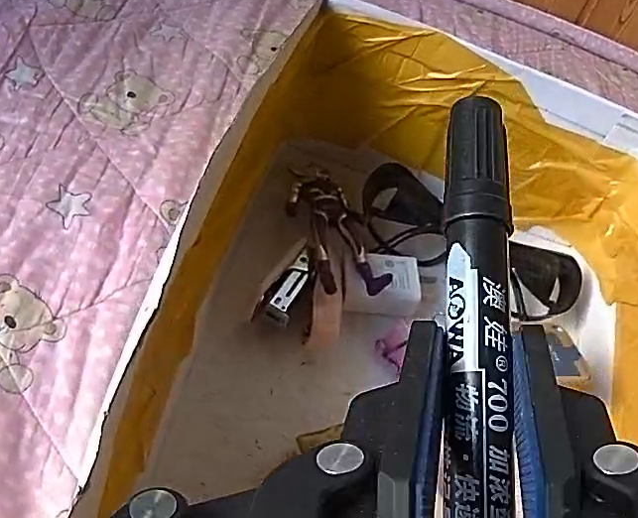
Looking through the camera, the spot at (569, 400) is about 9.4 cm away.
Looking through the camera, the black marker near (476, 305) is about 11.9 cm away.
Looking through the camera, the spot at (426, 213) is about 36.9 cm away.
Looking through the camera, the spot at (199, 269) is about 27.0 cm away.
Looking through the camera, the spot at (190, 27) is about 46.3 cm away.
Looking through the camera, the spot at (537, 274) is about 35.4 cm away.
